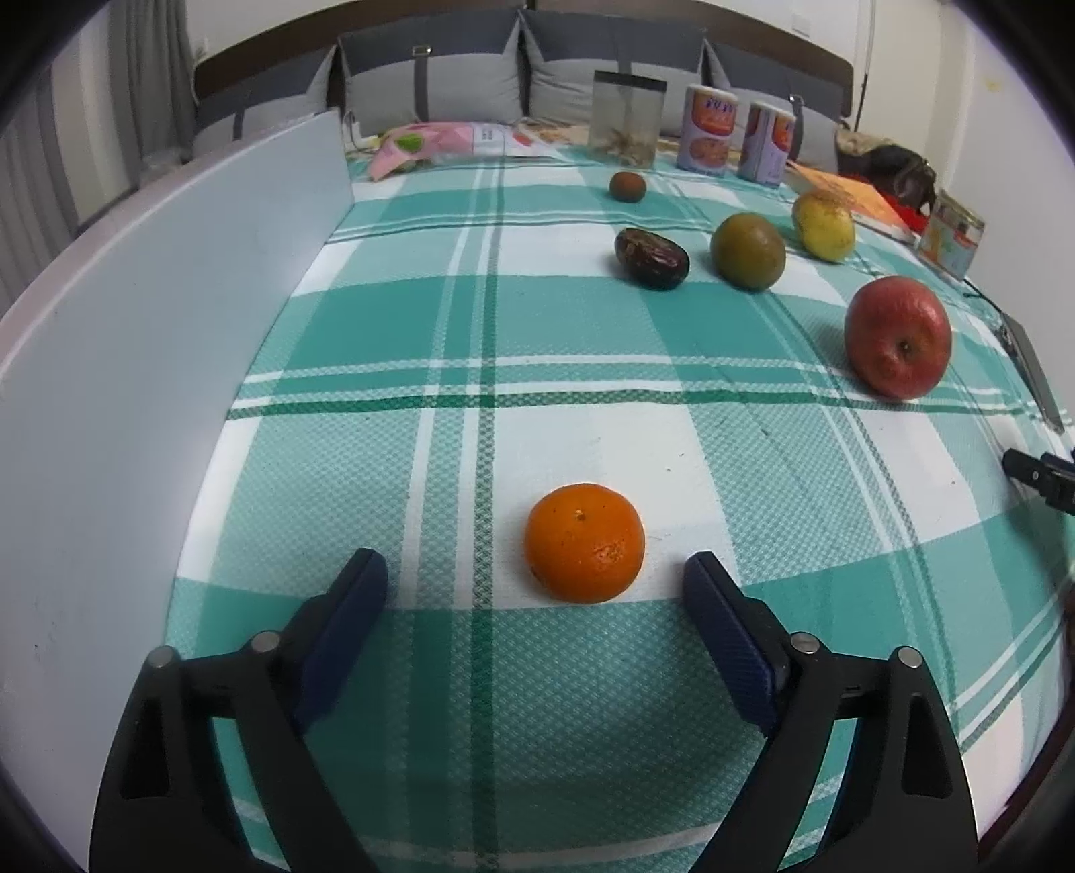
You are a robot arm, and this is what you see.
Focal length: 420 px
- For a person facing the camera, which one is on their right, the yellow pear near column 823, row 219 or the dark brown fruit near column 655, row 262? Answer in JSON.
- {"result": "the dark brown fruit"}
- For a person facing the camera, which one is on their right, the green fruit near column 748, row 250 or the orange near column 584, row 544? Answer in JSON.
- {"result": "the orange"}
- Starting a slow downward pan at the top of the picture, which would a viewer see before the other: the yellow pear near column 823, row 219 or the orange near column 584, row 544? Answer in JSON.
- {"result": "the yellow pear"}
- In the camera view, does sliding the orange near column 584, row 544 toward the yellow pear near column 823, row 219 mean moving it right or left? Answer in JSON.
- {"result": "right"}
